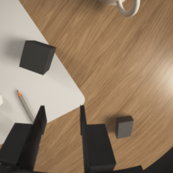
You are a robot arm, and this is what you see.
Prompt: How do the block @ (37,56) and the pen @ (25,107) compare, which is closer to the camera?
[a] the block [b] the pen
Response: [a] the block

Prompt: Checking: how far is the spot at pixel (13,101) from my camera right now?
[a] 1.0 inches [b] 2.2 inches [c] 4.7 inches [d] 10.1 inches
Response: [d] 10.1 inches

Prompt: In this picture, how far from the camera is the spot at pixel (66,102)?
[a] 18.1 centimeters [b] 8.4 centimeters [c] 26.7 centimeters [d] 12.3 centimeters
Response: [c] 26.7 centimeters

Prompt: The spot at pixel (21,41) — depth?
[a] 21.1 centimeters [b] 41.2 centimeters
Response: [a] 21.1 centimeters

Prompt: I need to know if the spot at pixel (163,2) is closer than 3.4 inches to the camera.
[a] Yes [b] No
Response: [b] No

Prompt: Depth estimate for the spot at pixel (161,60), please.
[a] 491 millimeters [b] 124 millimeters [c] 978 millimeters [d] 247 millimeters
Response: [d] 247 millimeters

